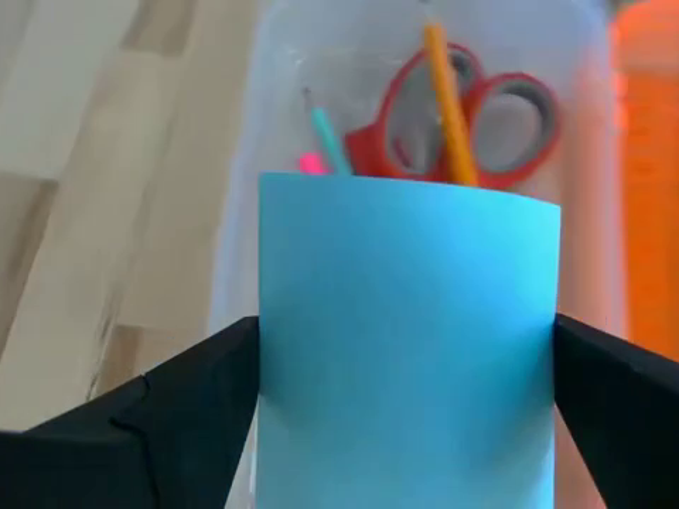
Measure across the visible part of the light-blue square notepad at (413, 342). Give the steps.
Physical size ≈ 5.9 cm
Endpoints: (261, 341), (550, 343)
Size in the image = √((550 − 261)² + (343 − 341)²) = 289 px
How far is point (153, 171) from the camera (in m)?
0.202
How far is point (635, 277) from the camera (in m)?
0.182
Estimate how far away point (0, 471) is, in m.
0.038
